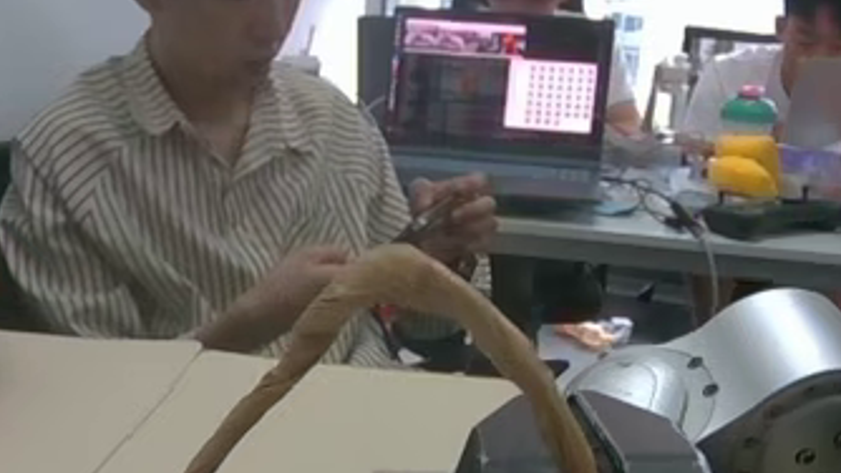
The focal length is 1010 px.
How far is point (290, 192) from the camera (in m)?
1.030
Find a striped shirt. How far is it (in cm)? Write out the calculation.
Pixel: (134, 235)
Edge pixels: (9, 260), (348, 101)
Size in pixels = √((348 − 9)² + (260 − 101)²) = 374 px
Actual size ≈ 38.8 cm
Distance from the camera = focal length × actual size ÷ size in pixels = 1010 × 38.8 ÷ 374 = 104.8 cm
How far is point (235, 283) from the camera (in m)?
0.994
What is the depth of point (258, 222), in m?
1.013
